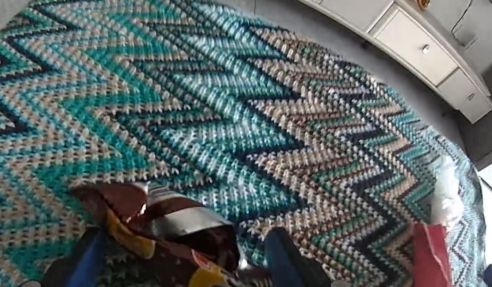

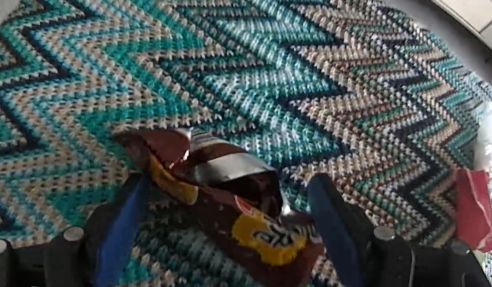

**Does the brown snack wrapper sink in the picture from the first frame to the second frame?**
No.

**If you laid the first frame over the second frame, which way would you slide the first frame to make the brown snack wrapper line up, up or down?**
Up.

